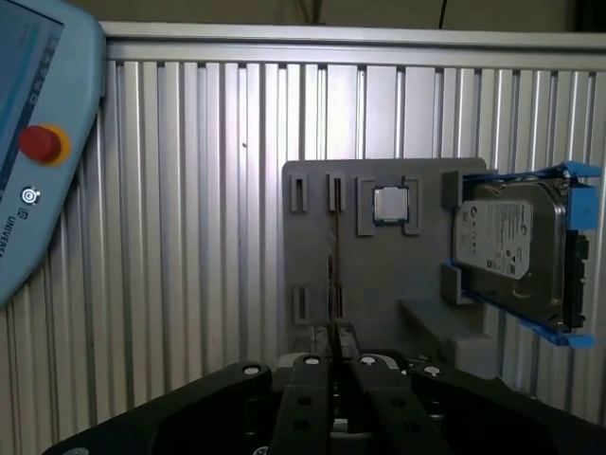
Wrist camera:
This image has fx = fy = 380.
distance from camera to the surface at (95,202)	37 cm
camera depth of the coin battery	no coin battery visible
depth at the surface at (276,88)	37 cm
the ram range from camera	37 cm
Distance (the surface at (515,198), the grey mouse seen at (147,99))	not in this picture
